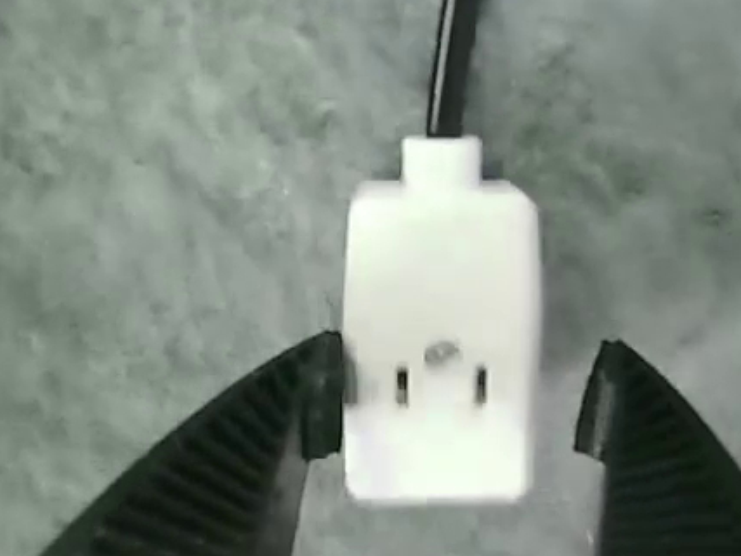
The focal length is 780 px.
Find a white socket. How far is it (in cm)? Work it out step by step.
Location: (443, 291)
Endpoints: (342, 321), (540, 321)
Apparent size = 540 − 342 = 198 px
Real size ≈ 3.0 cm
Depth = focal length × real size / apparent size = 780 × 3.0 / 198 = 11.8 cm
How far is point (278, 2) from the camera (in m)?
0.113
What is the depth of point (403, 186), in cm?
11.8
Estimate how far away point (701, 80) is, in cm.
11.7
